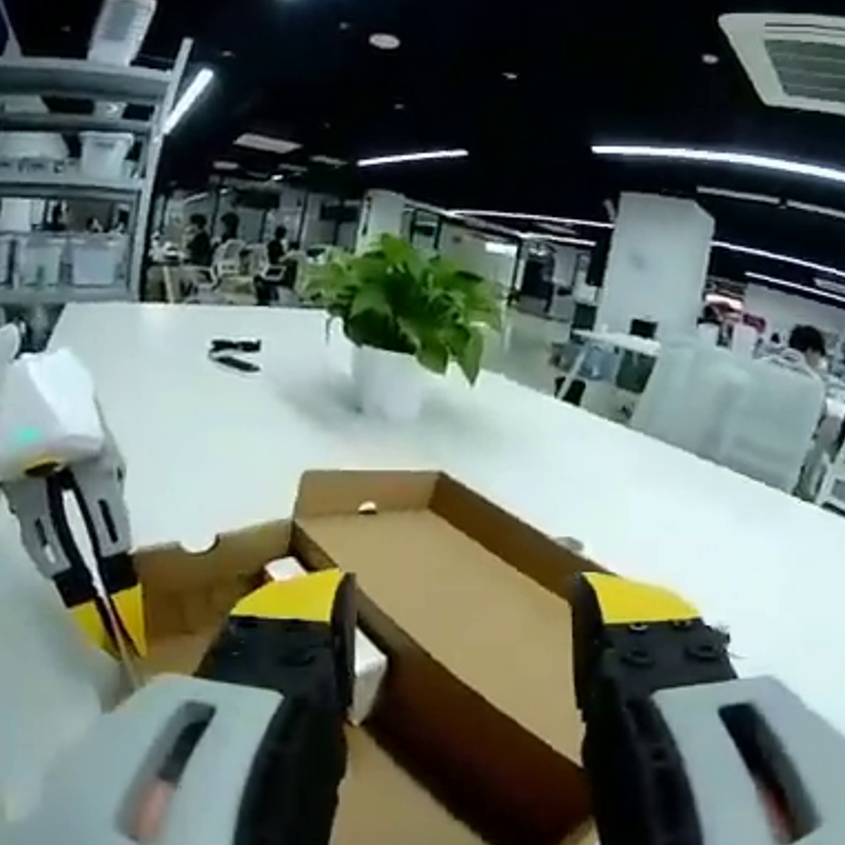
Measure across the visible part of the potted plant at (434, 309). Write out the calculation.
Actual size ≈ 25.4 cm
Edges: (355, 346), (486, 286)
Apparent size = √((486 - 355)² + (346 - 286)²) = 144 px
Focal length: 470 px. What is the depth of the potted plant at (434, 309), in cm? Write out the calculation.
Depth = focal length · actual size / apparent size = 470 · 25.4 / 144 = 82.9 cm
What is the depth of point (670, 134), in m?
3.224
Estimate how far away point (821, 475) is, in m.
1.782
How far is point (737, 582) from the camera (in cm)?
47.1
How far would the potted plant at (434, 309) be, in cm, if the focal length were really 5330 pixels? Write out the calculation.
Depth = focal length · actual size / apparent size = 5330 · 25.4 / 144 = 940.2 cm
